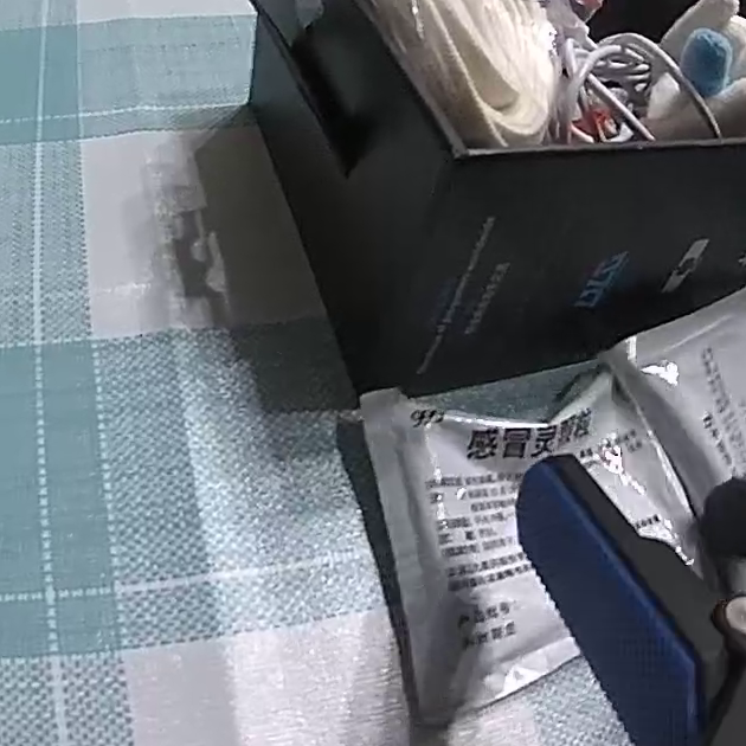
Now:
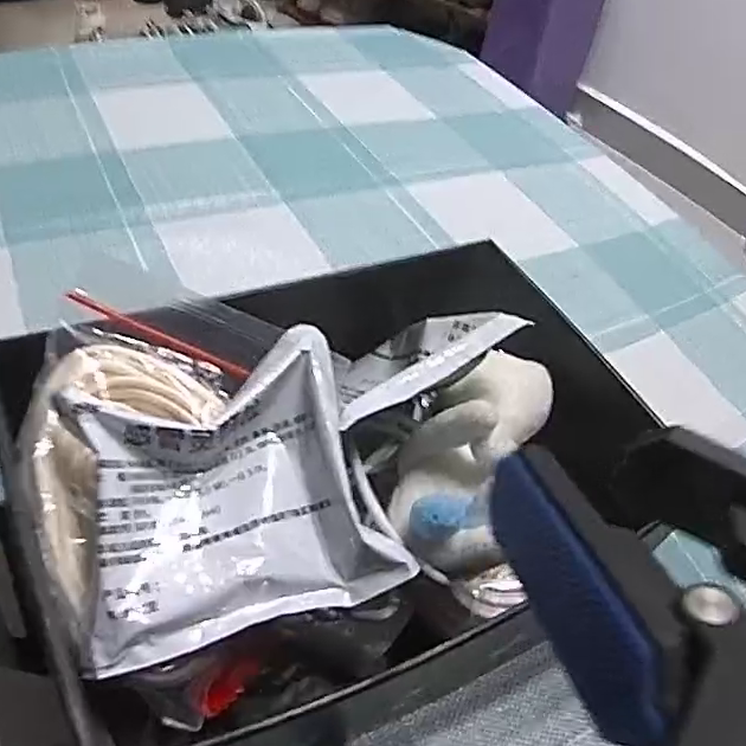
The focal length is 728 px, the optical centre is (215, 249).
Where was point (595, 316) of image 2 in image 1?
out of view
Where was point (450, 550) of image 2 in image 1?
[722, 105]
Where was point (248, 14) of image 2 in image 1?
out of view
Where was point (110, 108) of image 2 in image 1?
out of view
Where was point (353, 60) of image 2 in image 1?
out of view
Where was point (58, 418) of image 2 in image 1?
out of view
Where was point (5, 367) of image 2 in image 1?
out of view
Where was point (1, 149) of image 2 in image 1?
out of view
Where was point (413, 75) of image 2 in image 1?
out of view
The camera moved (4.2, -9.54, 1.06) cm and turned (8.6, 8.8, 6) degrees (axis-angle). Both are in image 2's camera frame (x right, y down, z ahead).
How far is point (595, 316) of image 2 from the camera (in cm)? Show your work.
Match in image 1: out of view, so can't triangulate
Depth by eye ~ 32.9 cm
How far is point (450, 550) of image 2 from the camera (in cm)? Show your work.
Match in image 1: (722, 105)
Lens distortion: too large to triangulate
Depth by eye ~ 15.6 cm
